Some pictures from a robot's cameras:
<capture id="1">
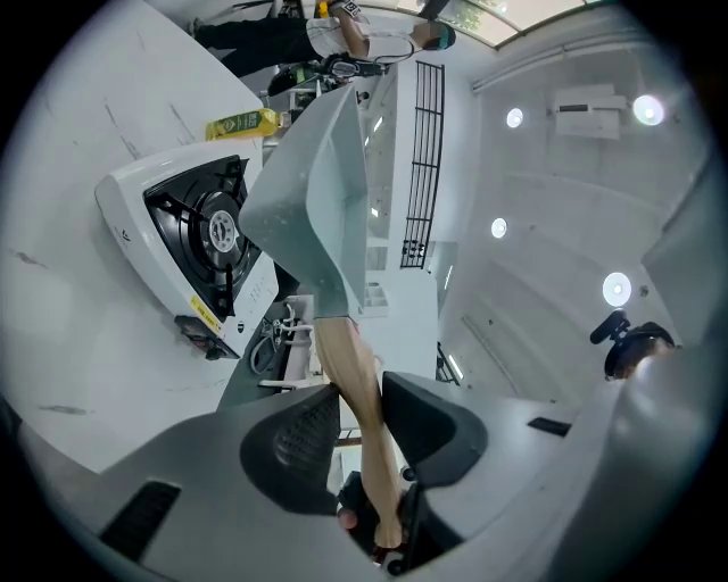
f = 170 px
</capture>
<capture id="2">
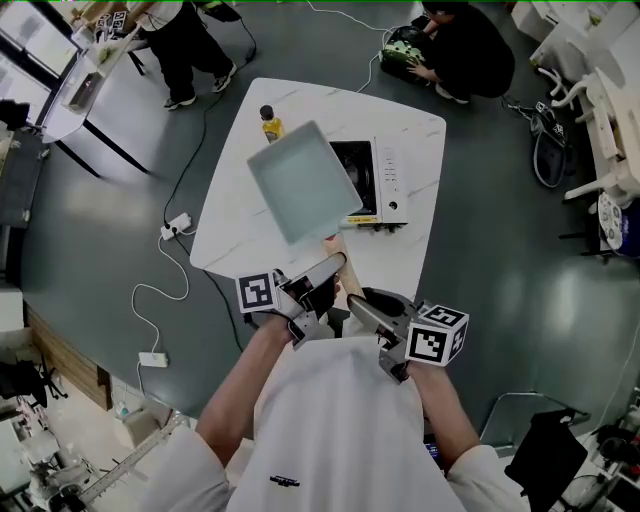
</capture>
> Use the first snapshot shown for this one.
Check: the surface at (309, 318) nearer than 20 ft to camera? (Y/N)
Y.
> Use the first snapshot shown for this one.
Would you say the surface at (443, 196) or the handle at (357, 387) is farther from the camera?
surface at (443, 196)
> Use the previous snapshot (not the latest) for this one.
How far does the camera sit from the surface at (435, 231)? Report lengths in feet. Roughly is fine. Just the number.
16
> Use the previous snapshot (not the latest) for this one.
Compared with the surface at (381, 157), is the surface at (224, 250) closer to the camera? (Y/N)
Y.
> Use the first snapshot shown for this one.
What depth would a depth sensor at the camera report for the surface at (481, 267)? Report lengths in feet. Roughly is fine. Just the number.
16
